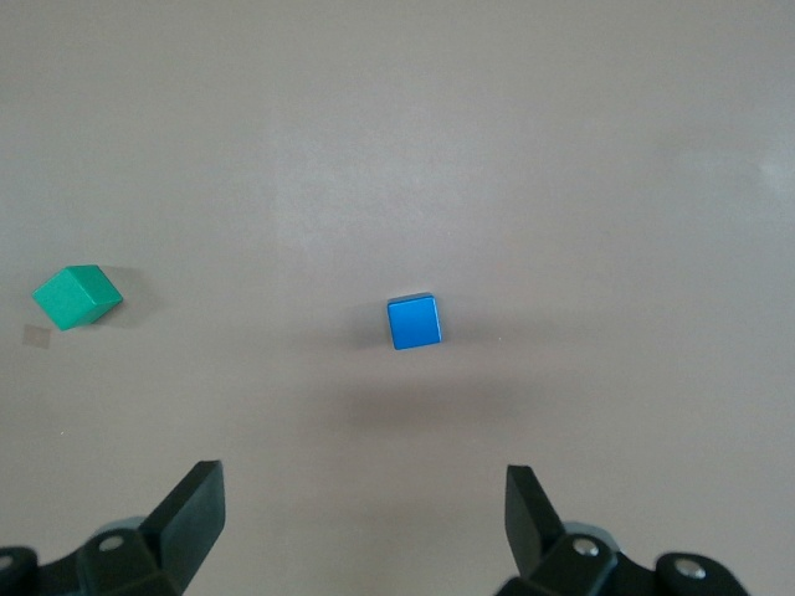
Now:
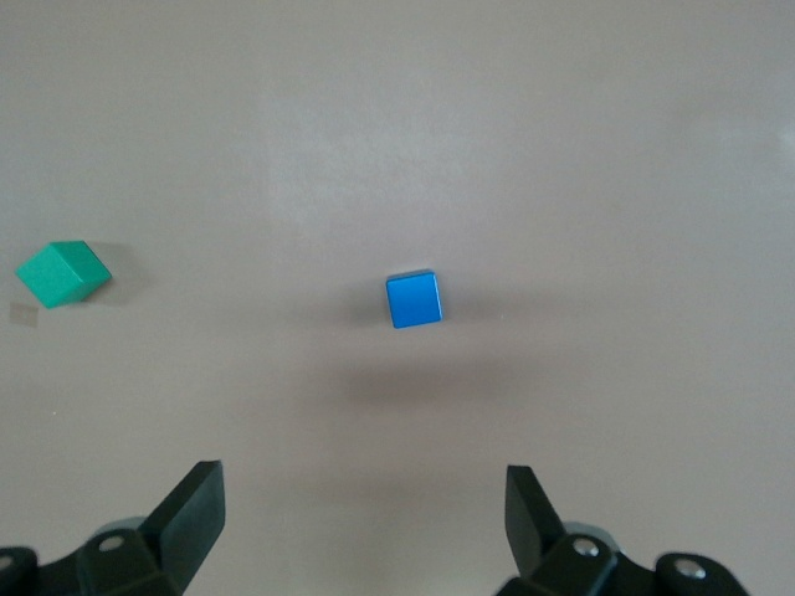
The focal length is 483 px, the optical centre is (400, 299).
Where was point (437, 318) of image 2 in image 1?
[437, 340]
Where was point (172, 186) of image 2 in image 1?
[183, 214]
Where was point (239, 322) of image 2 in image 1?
[244, 344]
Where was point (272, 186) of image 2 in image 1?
[279, 214]
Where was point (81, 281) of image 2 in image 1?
[94, 303]
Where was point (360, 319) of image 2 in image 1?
[362, 341]
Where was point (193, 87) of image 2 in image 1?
[205, 121]
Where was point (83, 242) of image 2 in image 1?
[97, 266]
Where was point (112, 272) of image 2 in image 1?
[123, 295]
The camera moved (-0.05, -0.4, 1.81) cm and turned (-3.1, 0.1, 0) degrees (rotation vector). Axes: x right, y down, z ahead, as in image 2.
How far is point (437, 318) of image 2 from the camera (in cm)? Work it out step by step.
Same point in image 1: (437, 340)
Lens distortion: small
Corrected for the turn = (437, 340) rotated by (3.1, -0.1, 0) degrees = (436, 314)
Parallax in y = 314 − 318 = -4 px, too small to triangulate
Depth by eye ≈ 48.3 cm
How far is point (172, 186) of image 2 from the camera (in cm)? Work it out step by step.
Same point in image 1: (183, 214)
Lens distortion: small
Corrected for the turn = (183, 214) rotated by (3.1, -0.1, 0) degrees = (180, 187)
Parallax in x = 180 − 172 = 8 px, too small to triangulate
Depth by eye ≈ 50.5 cm
